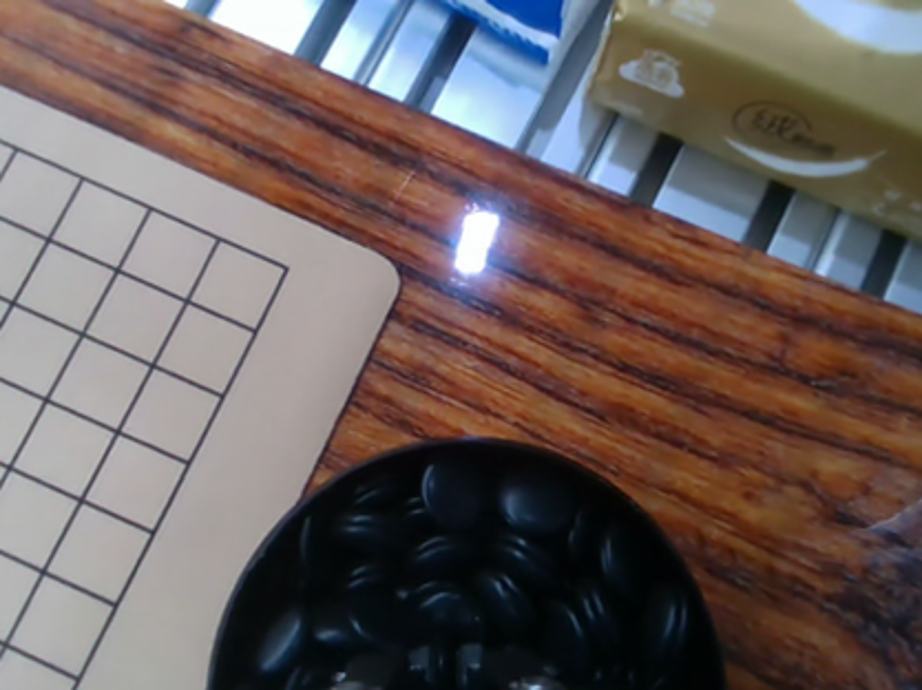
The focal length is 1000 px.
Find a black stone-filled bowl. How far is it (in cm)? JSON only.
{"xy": [467, 542], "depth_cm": 26.0}
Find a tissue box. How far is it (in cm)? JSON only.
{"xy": [894, 102], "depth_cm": 27.6}
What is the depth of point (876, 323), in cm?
31.9
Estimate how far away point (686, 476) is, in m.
0.307
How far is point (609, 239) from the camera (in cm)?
32.2
